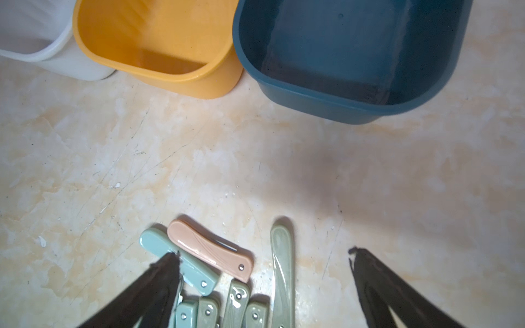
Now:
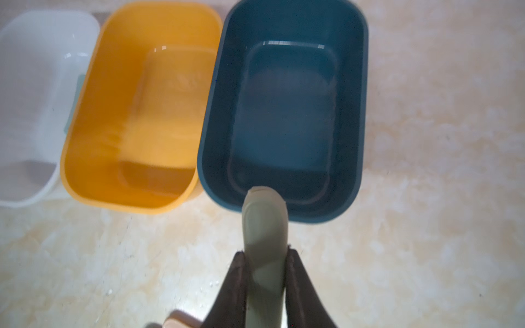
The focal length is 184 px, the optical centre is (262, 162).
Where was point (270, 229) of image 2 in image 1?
moved
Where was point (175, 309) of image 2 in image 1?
[184, 213]
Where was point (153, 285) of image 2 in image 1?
[163, 185]
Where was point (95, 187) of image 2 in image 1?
[111, 58]
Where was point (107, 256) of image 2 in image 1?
[118, 149]
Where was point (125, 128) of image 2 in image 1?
[151, 12]
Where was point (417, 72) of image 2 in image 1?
out of view
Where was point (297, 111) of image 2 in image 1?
[358, 10]
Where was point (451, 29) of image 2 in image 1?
out of view
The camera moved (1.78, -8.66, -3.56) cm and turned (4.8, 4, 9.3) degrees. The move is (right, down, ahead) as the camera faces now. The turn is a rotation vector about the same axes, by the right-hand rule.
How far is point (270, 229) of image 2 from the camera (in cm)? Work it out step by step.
Match in image 1: it moved, so can't triangulate
Estimated depth ≈ 9.8 cm
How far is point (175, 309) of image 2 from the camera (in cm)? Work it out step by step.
Match in image 1: (184, 213)
Lens distortion: small, but non-square pixels can throw off triangulation
Estimated depth ≈ 23.2 cm
